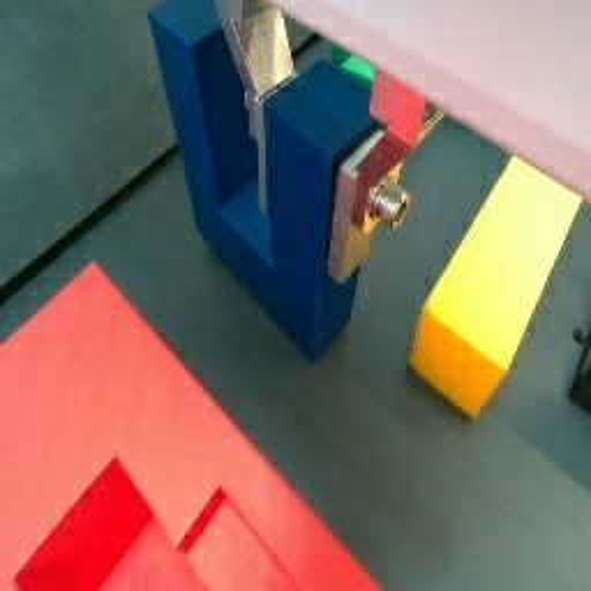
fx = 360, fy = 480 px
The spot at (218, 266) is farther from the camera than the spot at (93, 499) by 10.8 cm.
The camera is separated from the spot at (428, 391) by 17.7 cm.
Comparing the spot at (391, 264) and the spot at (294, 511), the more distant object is the spot at (391, 264).
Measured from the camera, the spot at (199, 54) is 14.5 cm away.
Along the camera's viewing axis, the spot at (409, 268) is 21.4 cm out.
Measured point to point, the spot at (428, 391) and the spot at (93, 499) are 14.6 cm apart.
